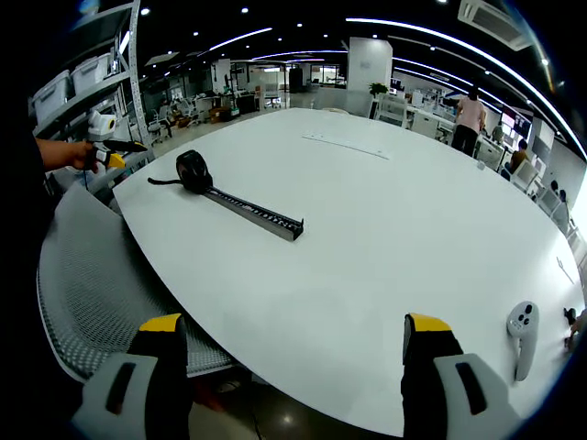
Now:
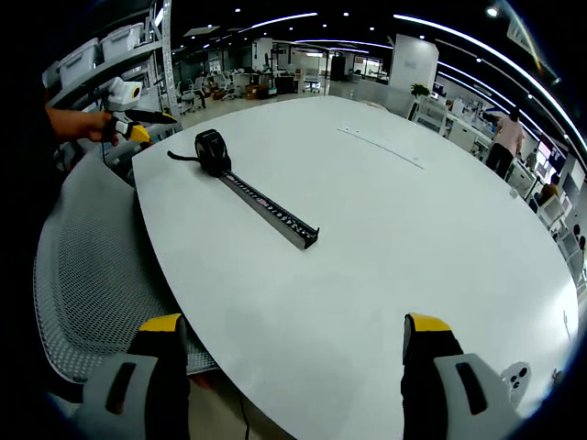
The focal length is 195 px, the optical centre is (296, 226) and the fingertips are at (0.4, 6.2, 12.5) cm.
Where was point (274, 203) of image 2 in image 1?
[259, 206]
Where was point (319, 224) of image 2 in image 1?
[302, 216]
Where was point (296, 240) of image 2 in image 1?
[285, 234]
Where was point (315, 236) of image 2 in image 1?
[301, 227]
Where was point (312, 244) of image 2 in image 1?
[299, 235]
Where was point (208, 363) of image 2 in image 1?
[219, 361]
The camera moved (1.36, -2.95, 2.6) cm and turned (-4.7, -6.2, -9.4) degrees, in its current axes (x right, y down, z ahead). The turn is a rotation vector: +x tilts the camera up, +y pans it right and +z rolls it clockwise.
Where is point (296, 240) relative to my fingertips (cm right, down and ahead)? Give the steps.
Match in image 1: (285, 234)
Lens distortion: small
With the camera's turn undone = (285, 234) rotated by (4.7, 6.2, 9.4) degrees = (306, 218)
Shift in y = 218 - 240 = -22 px
Pixels from centre = 218 - 226 = -8 px
Depth = (focal length * move down - pixels from centre * move ahead) / shift = (195 * (-2.95) - (-8) * 2.6) / (-22) = (-575.25 - (-20.8)) / (-22) = -554.45 / (-22) = 25.2 cm
Right of the camera = (x - centre x) * depth / focal length = (296 - 296) * 25.2 / 195 = 0.0 cm
Down from the camera = (y - centre y) * depth / focal length = (240 - 226) * 25.2 / 195 = 1.8 cm
Offset = (right, down, depth) - fingertips = (0.0, 1.8, 25.2) - (0.4, 6.2, 12.5) = (-0.4, -4.4, 12.7) cm
Between the fingers? no
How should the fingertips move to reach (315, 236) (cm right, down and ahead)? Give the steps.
Match in image 1: (301, 227)
Lens distortion: small
With the camera's turn undone = (301, 227) rotated by (4.7, 6.2, 9.4) degrees = (323, 214)
Shift in y = 214 - 236 = -22 px
Pixels from centre = 214 - 226 = -12 px
Depth = (focal length * move down - pixels from centre * move ahead) / shift = (195 * (-2.95) - (-12) * 2.6) / (-22) = (-575.25 - (-31.2)) / (-22) = -544.05 / (-22) = 24.7 cm
Right of the camera = (x - centre x) * depth / focal length = (315 - 296) * 24.7 / 195 = 2.4 cm
Down from the camera = (y - centre y) * depth / focal length = (236 - 226) * 24.7 / 195 = 1.3 cm
Offset = (right, down, depth) - fingertips = (2.4, 1.3, 24.7) - (0.4, 6.2, 12.5) = (2.0, -4.9, 12.2) cm
Between the fingers? no
